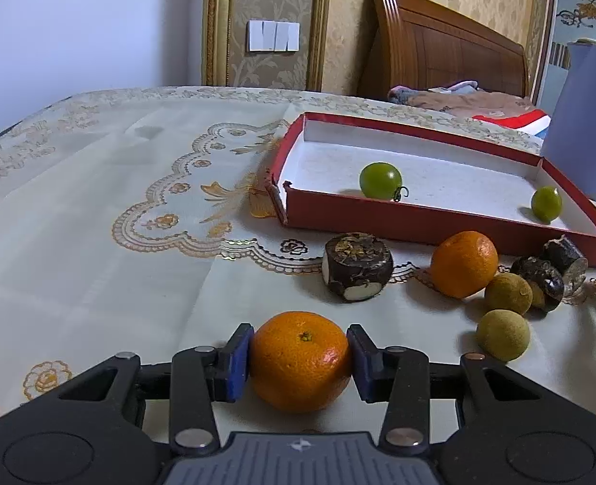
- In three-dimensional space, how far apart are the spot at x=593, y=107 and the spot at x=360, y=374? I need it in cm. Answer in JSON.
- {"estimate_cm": 51.3}
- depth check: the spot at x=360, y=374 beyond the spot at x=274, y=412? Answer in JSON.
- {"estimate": false}
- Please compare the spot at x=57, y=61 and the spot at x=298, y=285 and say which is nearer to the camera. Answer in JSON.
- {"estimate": "spot at x=298, y=285"}
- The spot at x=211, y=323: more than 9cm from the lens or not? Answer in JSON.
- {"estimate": true}
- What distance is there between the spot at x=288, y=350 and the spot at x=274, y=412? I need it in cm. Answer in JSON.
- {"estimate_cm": 3.8}
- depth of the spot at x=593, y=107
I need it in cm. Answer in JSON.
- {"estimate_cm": 34.5}
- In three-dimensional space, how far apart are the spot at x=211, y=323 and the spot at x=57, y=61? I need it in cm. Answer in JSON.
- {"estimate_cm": 82.4}
